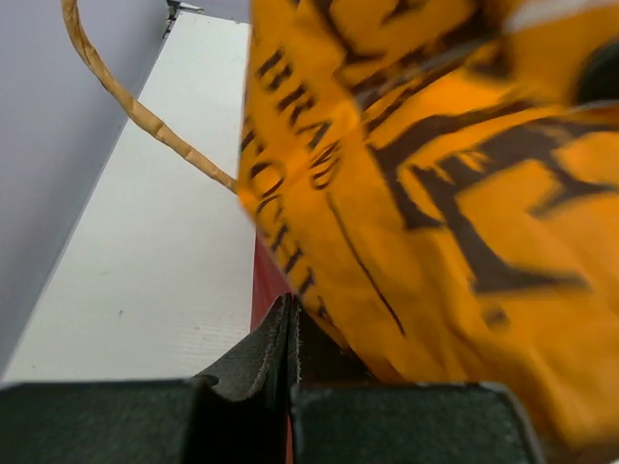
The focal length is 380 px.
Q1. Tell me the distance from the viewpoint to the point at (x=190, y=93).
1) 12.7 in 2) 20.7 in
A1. 2) 20.7 in

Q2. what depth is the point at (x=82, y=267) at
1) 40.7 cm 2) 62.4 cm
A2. 1) 40.7 cm

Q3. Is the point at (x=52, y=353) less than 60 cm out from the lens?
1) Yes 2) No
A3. 1) Yes

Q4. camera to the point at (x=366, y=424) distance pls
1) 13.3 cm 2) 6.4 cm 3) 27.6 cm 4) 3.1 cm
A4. 4) 3.1 cm

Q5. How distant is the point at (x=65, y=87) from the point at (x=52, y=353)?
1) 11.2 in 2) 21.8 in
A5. 1) 11.2 in

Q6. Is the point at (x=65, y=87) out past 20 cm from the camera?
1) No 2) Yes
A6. 2) Yes

